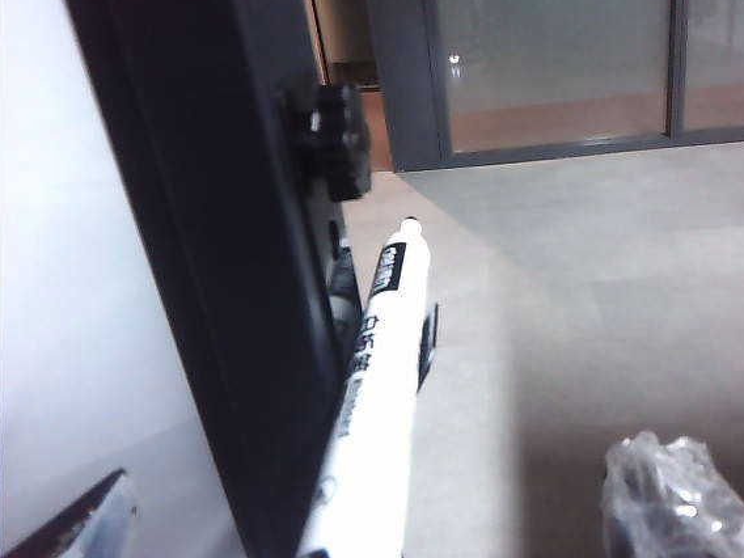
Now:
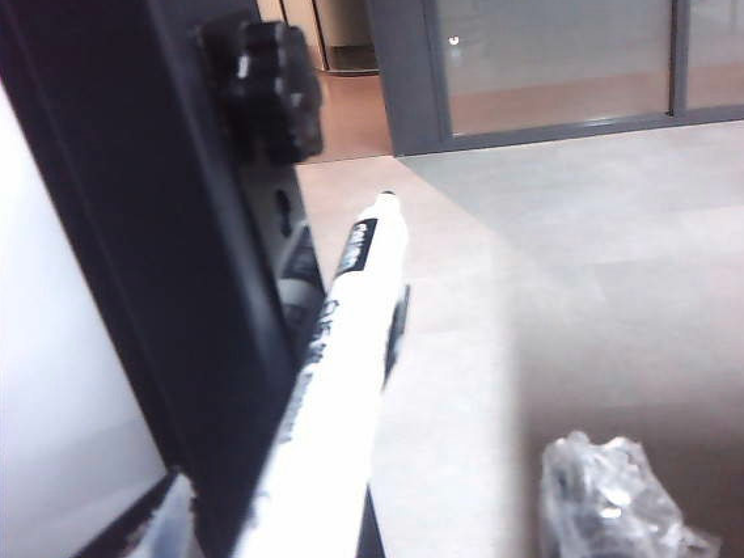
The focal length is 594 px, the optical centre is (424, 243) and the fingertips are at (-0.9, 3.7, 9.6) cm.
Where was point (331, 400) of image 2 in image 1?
[377, 403]
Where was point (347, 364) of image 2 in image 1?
[388, 372]
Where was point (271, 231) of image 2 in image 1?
[326, 256]
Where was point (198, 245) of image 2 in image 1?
[272, 268]
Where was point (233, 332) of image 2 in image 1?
[296, 343]
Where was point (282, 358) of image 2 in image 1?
[332, 366]
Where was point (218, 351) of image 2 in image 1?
[282, 359]
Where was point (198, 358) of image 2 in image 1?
[265, 364]
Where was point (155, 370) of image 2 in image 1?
[227, 373]
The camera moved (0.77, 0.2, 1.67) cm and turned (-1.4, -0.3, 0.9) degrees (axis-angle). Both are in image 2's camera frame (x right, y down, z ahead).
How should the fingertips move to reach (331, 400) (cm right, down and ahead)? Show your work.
Same point in image 1: (377, 403)
Lens distortion: small
Corrected for the turn = (377, 403) rotated by (1.4, 0.3, -0.9) degrees = (383, 388)
Disparity in x = 383 - 331 = 52 px
Pixels from centre = 383 - 424 = -41 px
Depth = (focal length * move right - pixels from centre * move ahead) / disparity = (594 * 0.77 - (-41) * 1.67) / 52 = (457.38 - (-68.47)) / 52 = 525.85 / 52 = 10.1 cm
Right of the camera = (x - centre x) * depth / focal length = (331 - 424) * 10.1 / 594 = -1.6 cm
Down from the camera = (y - centre y) * depth / focal length = (400 - 243) * 10.1 / 594 = 2.7 cm
Offset = (right, down, depth) - fingertips = (-1.6, 2.7, 10.1) - (-0.9, 3.7, 9.6) = (-0.7, -1.0, 0.5) cm
Would the fingertips close on that exact spot? maybe
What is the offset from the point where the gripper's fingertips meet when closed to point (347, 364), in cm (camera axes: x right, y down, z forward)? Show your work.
Same point in image 1: (388, 372)
Lens distortion: small
Corrected for the turn = (388, 372) rotated by (1.4, 0.3, -0.9) degrees = (393, 357)
Disparity in x = 393 - 347 = 46 px
Pixels from centre = 393 - 424 = -31 px
Depth = (focal length * move right - pixels from centre * move ahead) / disparity = (594 * 0.77 - (-31) * 1.67) / 46 = (457.38 - (-51.77)) / 46 = 509.15 / 46 = 11.1 cm
Right of the camera = (x - centre x) * depth / focal length = (347 - 424) * 11.1 / 594 = -1.4 cm
Down from the camera = (y - centre y) * depth / focal length = (364 - 243) * 11.1 / 594 = 2.3 cm
Offset = (right, down, depth) - fingertips = (-1.4, 2.3, 11.1) - (-0.9, 3.7, 9.6) = (-0.5, -1.4, 1.5) cm
Would the fingertips close on that exact spot? no
